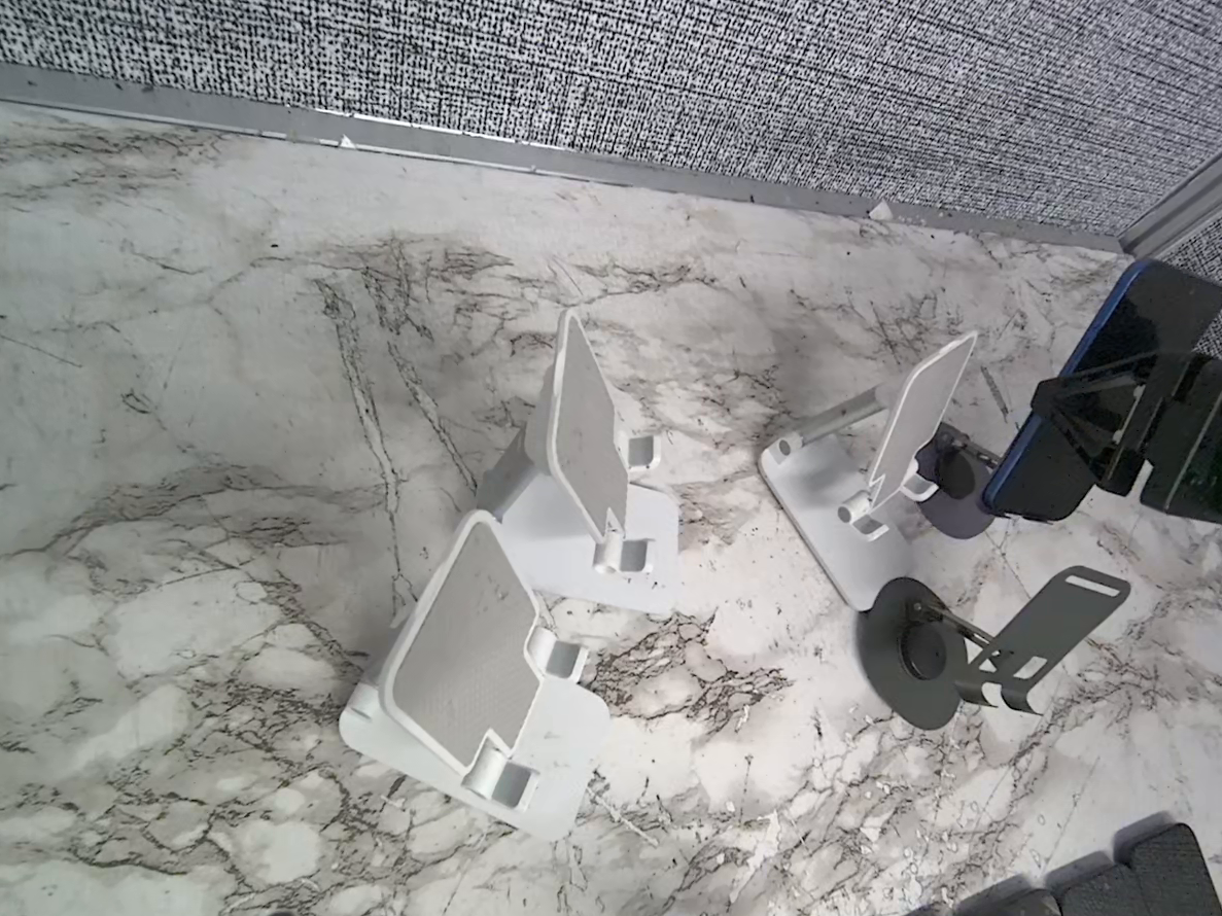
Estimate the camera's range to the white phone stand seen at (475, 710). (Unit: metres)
0.237 metres
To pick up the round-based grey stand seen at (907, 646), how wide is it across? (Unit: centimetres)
7.9 centimetres
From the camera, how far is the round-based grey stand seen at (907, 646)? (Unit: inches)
16.3 inches
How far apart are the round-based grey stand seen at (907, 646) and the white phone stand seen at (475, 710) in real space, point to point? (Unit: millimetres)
280 millimetres
